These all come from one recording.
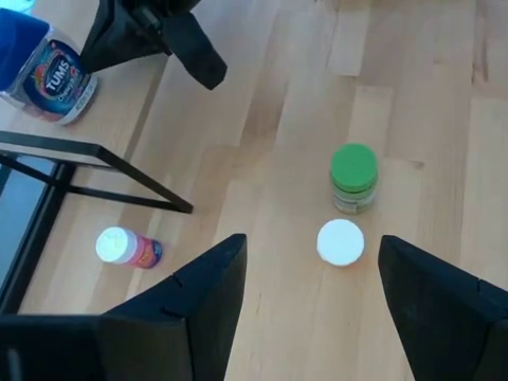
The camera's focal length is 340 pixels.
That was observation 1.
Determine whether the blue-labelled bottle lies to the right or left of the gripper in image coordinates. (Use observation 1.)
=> Left.
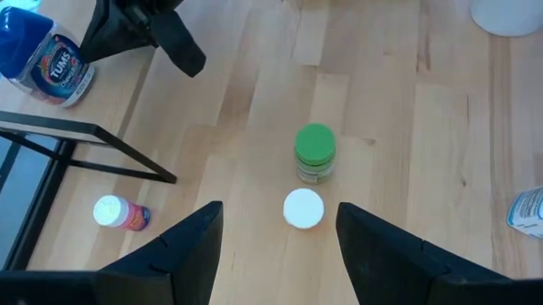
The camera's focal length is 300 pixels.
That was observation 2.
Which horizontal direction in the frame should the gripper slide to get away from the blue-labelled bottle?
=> Right.
